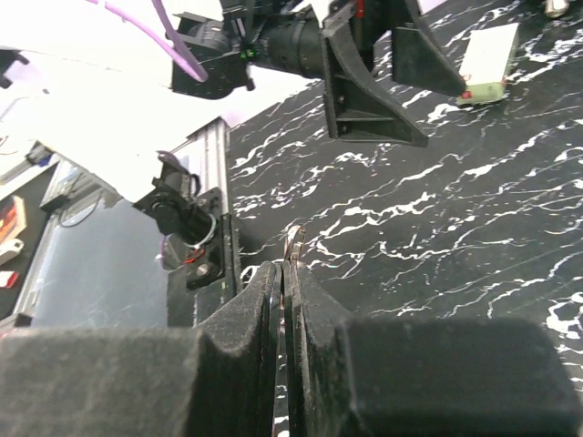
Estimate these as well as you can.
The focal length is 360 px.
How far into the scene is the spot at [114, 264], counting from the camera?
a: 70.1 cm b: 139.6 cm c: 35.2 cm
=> a
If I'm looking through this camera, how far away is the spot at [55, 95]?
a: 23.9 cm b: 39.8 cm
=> b
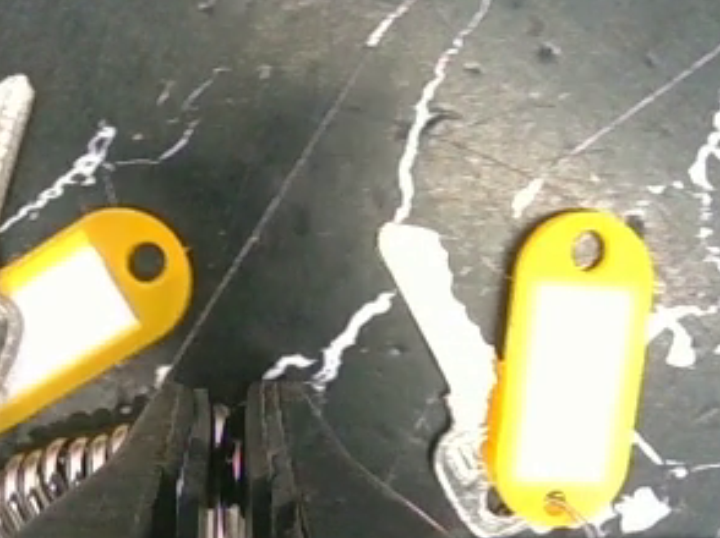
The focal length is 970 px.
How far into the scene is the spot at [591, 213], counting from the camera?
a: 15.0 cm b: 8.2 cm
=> a
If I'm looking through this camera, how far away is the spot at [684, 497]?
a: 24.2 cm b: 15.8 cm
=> b
